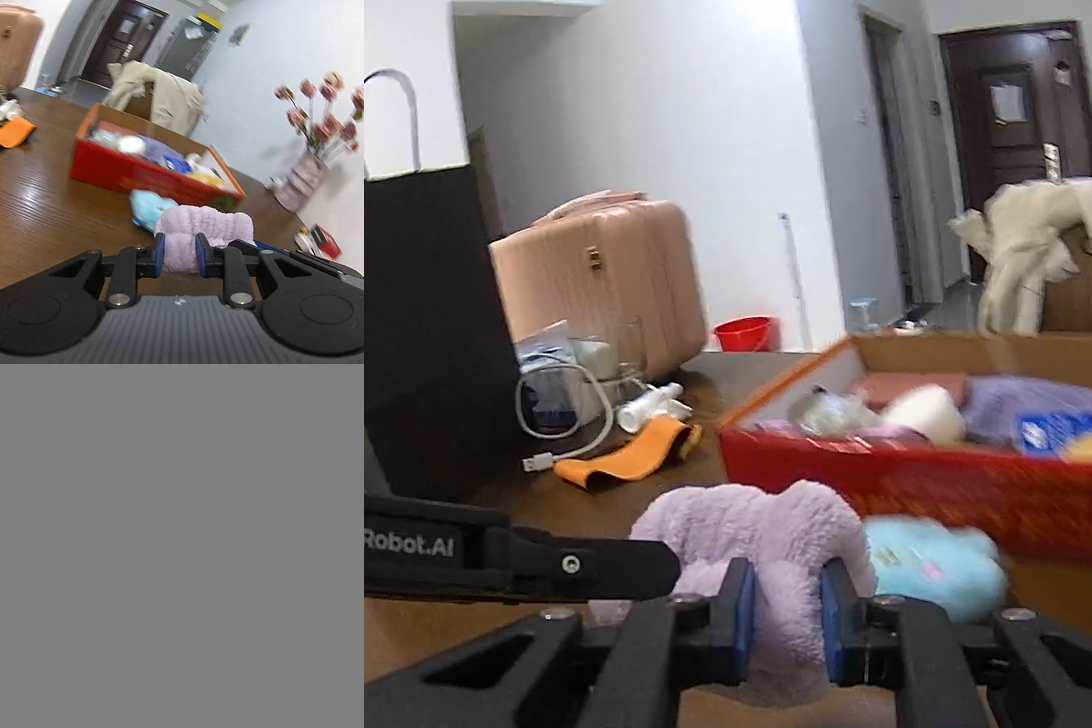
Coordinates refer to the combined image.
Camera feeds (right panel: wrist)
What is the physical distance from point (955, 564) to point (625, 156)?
357.4 cm

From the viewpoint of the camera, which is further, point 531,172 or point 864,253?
point 531,172

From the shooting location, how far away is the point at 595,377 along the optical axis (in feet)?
2.210

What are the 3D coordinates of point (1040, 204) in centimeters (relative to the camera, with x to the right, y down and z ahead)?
(58.7, -32.3, 100.4)

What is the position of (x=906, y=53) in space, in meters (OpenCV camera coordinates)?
(1.211, -2.272, 3.738)

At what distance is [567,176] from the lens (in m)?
3.821

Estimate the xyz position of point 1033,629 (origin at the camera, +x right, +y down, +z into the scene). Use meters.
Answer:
(0.047, 0.041, 0.077)

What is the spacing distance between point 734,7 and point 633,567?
322.9 centimetres

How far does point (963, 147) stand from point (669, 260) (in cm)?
434.2

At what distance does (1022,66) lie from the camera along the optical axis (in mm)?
3778

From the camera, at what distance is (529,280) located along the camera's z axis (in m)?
0.767

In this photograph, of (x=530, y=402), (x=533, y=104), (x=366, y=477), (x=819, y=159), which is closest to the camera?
(x=366, y=477)

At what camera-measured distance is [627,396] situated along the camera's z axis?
27.13 inches

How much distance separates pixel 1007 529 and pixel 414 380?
501 millimetres

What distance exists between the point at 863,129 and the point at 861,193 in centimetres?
40.6

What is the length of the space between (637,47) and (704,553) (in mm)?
3623

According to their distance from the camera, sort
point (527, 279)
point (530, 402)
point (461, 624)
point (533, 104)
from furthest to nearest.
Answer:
point (533, 104) → point (527, 279) → point (530, 402) → point (461, 624)

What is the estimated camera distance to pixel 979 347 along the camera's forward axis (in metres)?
0.497

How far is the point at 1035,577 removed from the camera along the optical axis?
279 millimetres

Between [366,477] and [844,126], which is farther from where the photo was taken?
[844,126]

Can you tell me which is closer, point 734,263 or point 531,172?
point 734,263

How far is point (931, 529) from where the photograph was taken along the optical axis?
30.1cm

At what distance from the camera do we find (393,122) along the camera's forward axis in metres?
2.395
